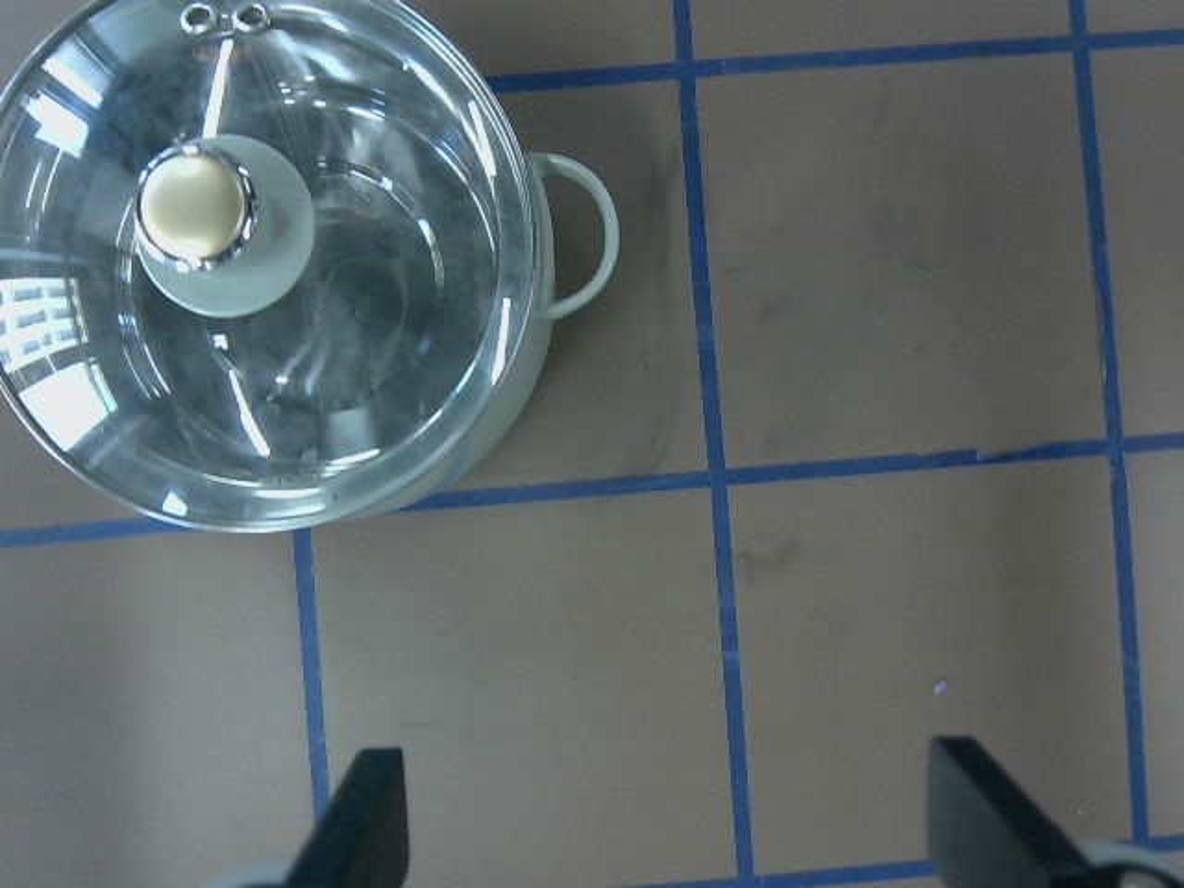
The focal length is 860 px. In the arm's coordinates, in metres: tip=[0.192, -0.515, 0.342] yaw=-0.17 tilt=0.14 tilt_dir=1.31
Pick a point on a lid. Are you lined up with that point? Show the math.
Lid: at (370, 333)
Where the gripper would land: (612, 568)
Offset right in the picture: about -0.126 m
Offset up in the picture: about 0.130 m
Picture right, in the arm's axes = (cos(yaw), sin(yaw)) = (cos(-0.17), sin(-0.17)) = (0.986, -0.169)
Picture up, in the arm's axes = (-sin(yaw), cos(yaw)) = (0.169, 0.986)
Move = offset right * picture right + offset up * picture up = -0.126 * (0.986, -0.169) + 0.130 * (0.169, 0.986) = (-0.102, 0.149) m
Goal = tip + move = (0.192, -0.515) + (-0.102, 0.149) = (0.090, -0.366) m
Distance to move = sqrt((-0.102)^2 + 0.149^2) = 0.181 m
Lined up (within 0.02 m)? 0.181 >= 0.02, so no
